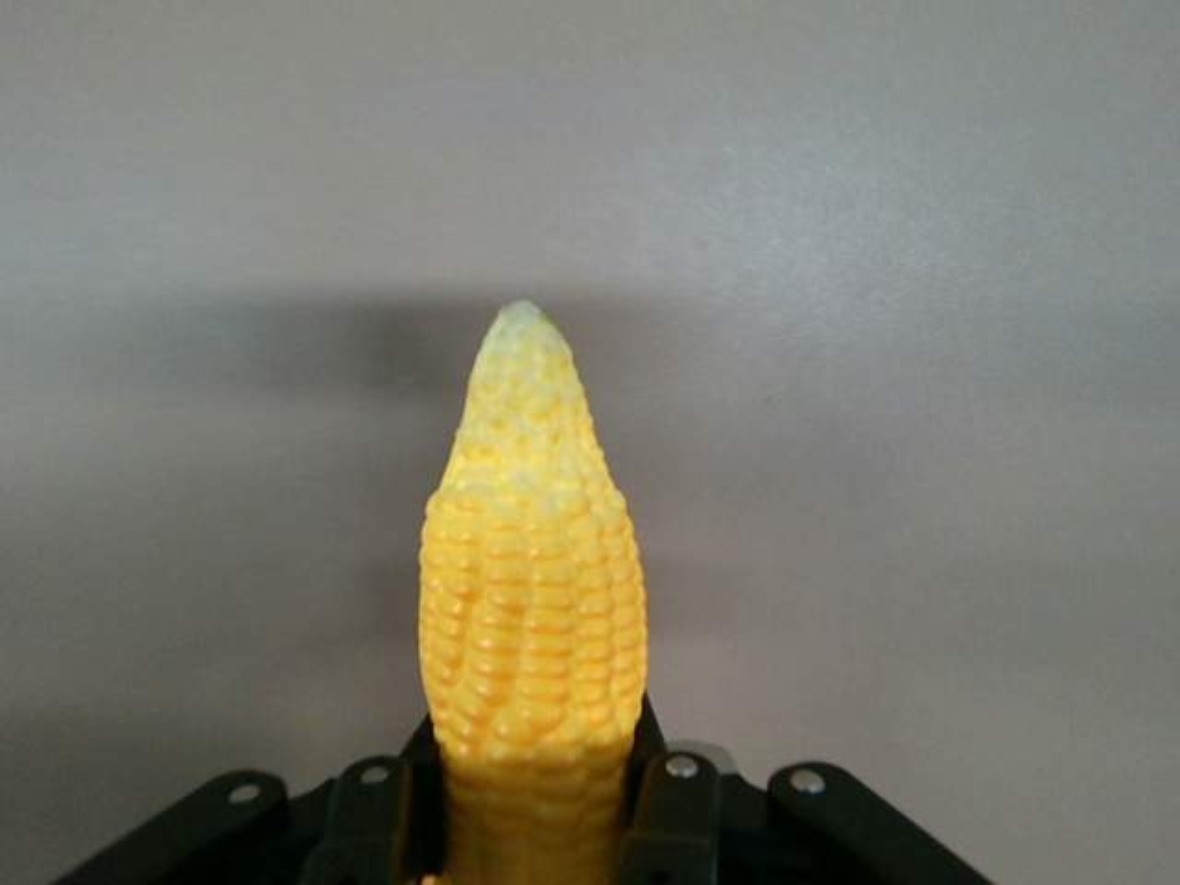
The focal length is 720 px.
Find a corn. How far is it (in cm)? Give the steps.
Position in the image: (535, 600)
Opposite edges: (421, 593), (644, 593)
Size in pixels = 644 - 421 = 223 px
True size ≈ 3.9 cm
Depth = focal length × true size / size in pixels = 720 × 3.9 / 223 = 12.6 cm
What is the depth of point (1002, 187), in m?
0.206
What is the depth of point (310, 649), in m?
0.249
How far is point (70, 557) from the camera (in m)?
0.245
